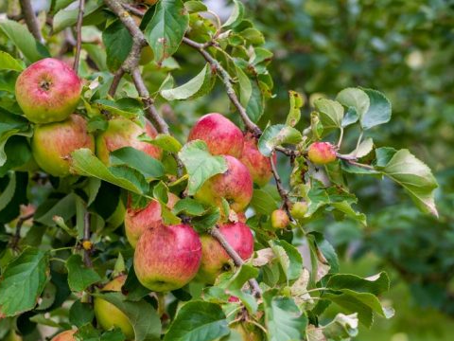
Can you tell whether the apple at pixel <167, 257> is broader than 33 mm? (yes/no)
Yes.
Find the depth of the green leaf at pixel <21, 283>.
That's 1137 mm.
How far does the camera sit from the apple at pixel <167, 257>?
Maybe 1033 mm.
